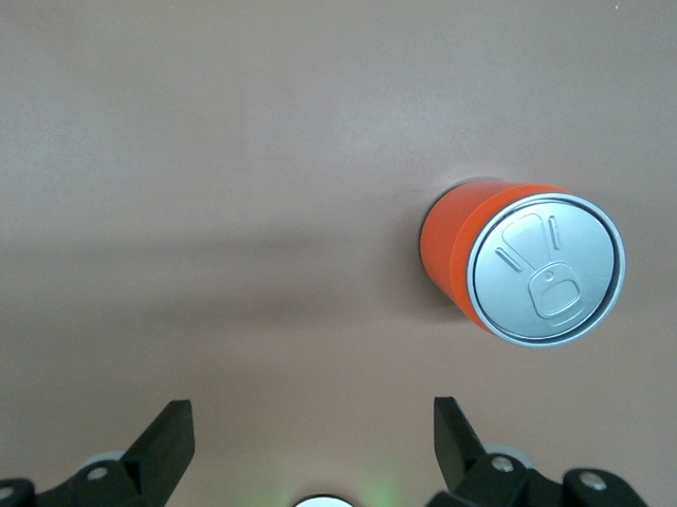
Check the distance from my fingertips to the can located at <465, 259>. Use inches. Answer in JSON.
Answer:
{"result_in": 11.8}
